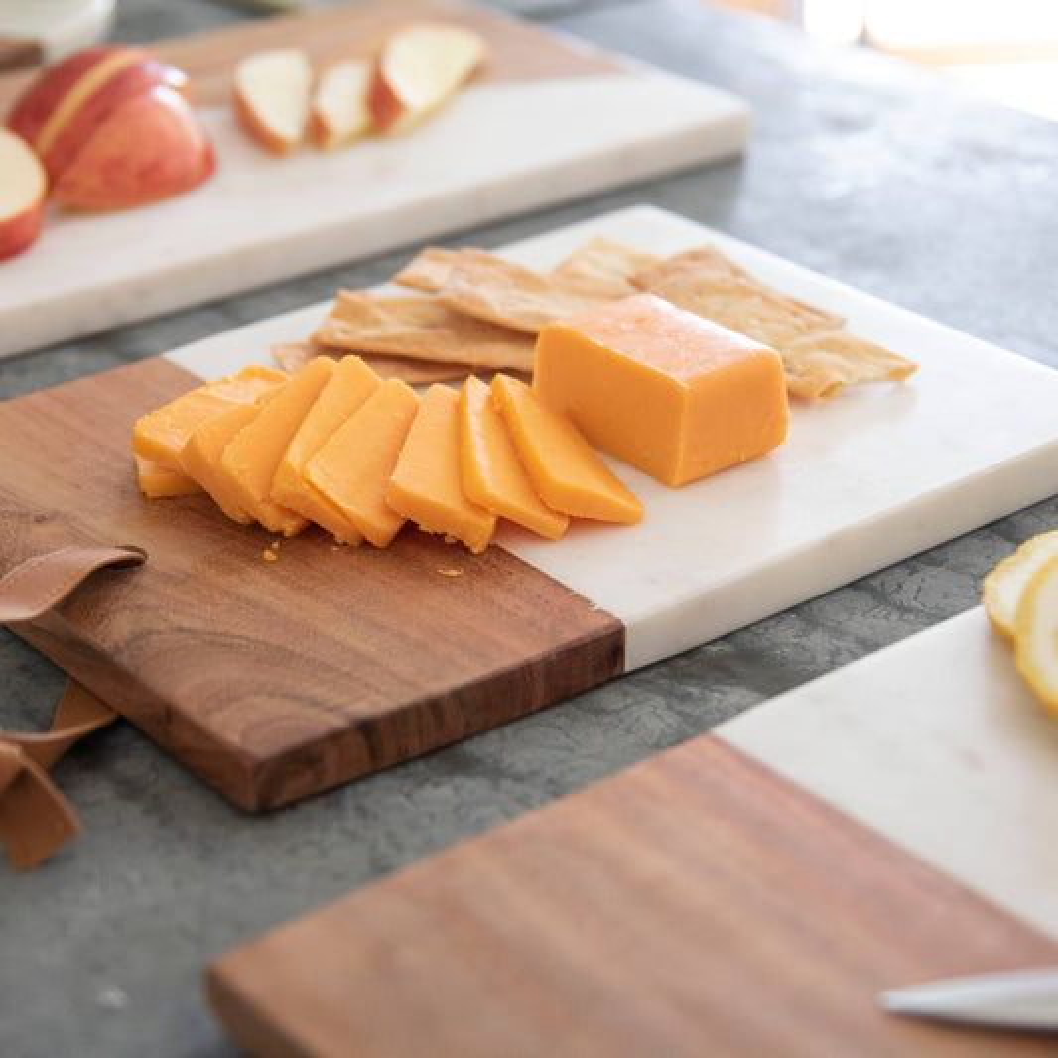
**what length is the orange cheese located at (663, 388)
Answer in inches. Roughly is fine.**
3 inches

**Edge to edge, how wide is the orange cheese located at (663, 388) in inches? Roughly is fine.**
2 inches

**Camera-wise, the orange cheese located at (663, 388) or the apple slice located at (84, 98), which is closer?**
the orange cheese

